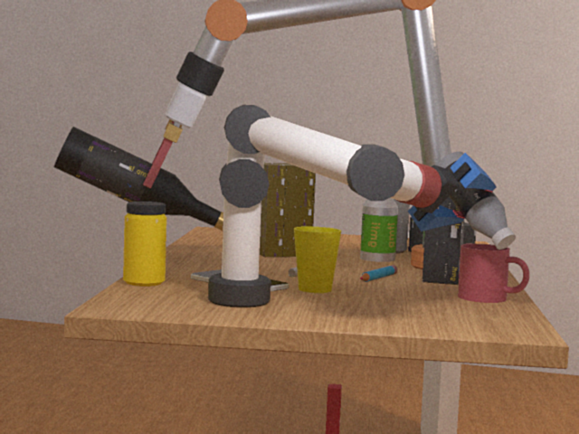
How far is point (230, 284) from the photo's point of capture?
1.388 meters

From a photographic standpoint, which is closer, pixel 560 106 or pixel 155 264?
pixel 155 264

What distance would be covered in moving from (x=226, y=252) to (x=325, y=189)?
139.57 inches

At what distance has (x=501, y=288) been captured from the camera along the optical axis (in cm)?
150.7

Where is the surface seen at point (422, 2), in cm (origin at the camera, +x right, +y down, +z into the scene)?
(22.0, -35.7, 171.5)

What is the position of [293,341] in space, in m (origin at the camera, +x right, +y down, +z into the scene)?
(0.005, 0.154, 1.280)

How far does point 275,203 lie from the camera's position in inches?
72.26

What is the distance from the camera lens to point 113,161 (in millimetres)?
1693

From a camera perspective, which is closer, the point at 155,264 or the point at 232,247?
the point at 232,247

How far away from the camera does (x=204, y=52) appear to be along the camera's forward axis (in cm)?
167.7

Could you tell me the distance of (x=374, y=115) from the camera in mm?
4847

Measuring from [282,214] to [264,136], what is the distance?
50.3cm

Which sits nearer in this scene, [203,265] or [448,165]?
[448,165]

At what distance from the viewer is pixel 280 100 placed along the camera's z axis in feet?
16.233

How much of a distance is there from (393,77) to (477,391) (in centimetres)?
149.0

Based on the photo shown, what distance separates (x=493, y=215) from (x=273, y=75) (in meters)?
3.620

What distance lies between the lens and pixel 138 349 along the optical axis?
4.883 meters
